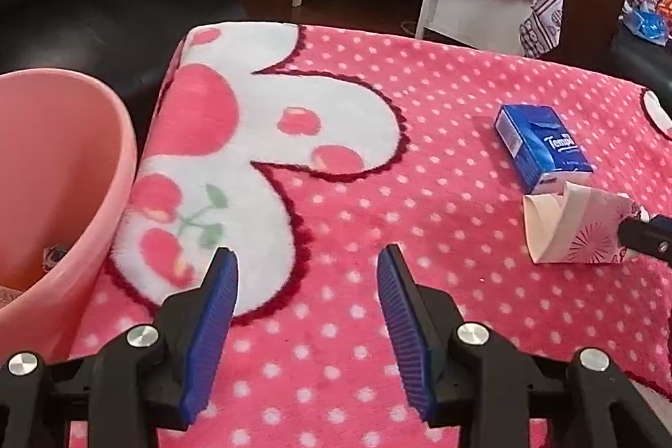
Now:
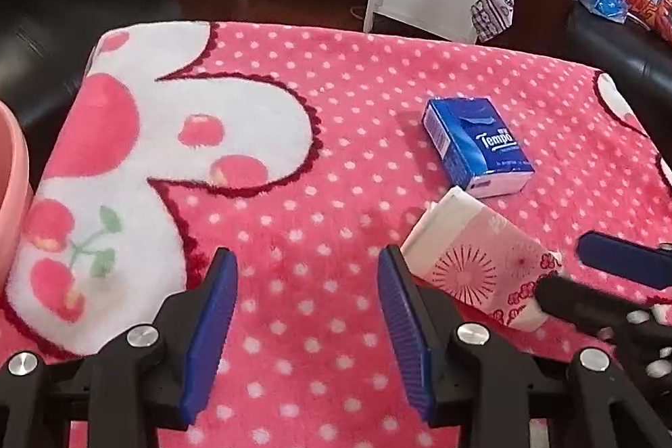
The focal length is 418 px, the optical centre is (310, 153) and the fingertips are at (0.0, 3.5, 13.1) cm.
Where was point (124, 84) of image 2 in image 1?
[221, 75]
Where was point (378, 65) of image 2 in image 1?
[453, 73]
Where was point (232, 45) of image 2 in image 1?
[319, 47]
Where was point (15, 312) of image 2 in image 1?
[124, 277]
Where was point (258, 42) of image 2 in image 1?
[344, 45]
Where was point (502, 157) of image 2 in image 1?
[567, 158]
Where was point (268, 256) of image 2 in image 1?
[368, 235]
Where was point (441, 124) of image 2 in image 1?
[513, 126]
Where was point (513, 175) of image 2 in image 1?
[575, 174]
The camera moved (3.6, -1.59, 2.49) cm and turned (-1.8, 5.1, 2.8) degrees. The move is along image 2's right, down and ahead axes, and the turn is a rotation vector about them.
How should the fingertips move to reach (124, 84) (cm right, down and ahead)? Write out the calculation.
Same point in image 1: (221, 75)
Lens distortion: too large to triangulate
Depth ≈ 27.8 cm
Right of the camera ≈ -13.4 cm
Down from the camera ≈ -4.9 cm
Offset = (right, down, depth) - fingertips = (-13.4, -4.9, 27.8) - (0.0, 3.5, 13.1) = (-13.4, -8.4, 14.7) cm
Would the fingertips close on that exact spot? no
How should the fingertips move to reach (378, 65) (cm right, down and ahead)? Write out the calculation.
Same point in image 1: (453, 73)
Lens distortion: too large to triangulate
Depth ≈ 33.8 cm
Right of the camera ≈ 5.7 cm
Down from the camera ≈ -7.2 cm
Offset = (right, down, depth) - fingertips = (5.7, -7.2, 33.8) - (0.0, 3.5, 13.1) = (5.7, -10.7, 20.7) cm
Would the fingertips close on that exact spot? no
